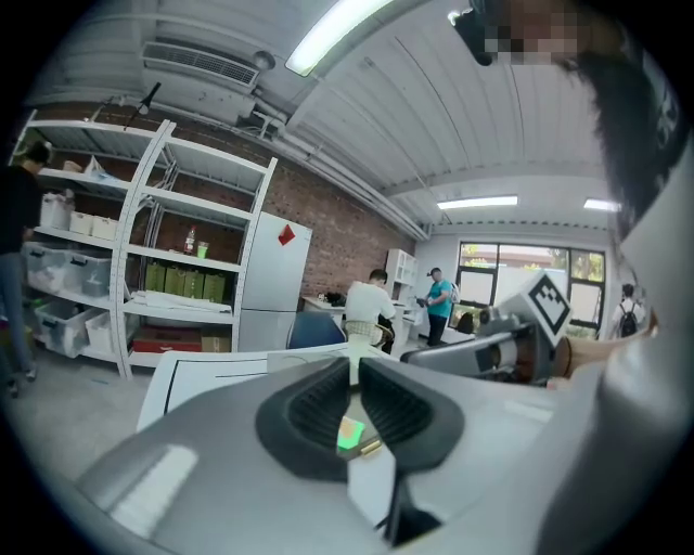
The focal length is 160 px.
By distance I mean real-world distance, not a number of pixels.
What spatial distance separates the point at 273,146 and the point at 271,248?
58.11 inches

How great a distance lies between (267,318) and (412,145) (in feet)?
8.751

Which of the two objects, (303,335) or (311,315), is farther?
(311,315)

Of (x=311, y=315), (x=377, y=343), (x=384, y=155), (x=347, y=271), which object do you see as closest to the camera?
(x=311, y=315)

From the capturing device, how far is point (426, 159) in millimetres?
1909

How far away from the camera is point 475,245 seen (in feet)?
11.368

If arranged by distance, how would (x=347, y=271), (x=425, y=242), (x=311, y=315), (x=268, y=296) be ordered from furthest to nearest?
1. (x=425, y=242)
2. (x=347, y=271)
3. (x=268, y=296)
4. (x=311, y=315)

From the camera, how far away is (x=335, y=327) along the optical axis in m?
1.246

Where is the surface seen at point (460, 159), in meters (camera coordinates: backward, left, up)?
(-1.692, -1.474, 1.614)

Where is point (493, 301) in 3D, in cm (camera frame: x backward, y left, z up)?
(-310.5, -332.8, -56.1)

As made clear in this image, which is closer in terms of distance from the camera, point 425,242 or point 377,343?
point 377,343

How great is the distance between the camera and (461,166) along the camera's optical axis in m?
1.801

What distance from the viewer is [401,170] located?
7.530ft

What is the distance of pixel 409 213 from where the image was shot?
3.644m

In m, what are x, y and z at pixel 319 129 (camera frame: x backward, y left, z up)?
(-1.686, 0.428, 1.956)

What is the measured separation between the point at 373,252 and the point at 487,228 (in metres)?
2.750

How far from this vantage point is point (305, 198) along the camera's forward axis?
2155 millimetres

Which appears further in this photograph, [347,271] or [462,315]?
[462,315]

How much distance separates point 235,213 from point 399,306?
3144 millimetres

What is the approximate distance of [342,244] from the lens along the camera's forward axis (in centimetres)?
268.9

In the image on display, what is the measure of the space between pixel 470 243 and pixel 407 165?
270.8 centimetres

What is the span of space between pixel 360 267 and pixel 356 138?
2.086 metres

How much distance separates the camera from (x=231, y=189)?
1.482 m
